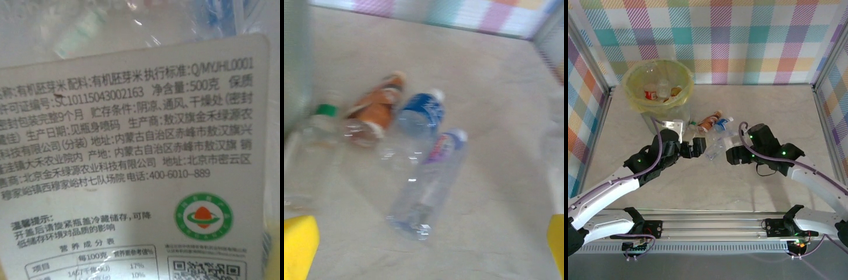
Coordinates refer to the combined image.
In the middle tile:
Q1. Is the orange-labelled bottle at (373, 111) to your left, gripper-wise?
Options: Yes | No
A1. Yes

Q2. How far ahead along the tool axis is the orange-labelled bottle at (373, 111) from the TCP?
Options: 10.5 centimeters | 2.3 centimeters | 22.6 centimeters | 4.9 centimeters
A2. 22.6 centimeters

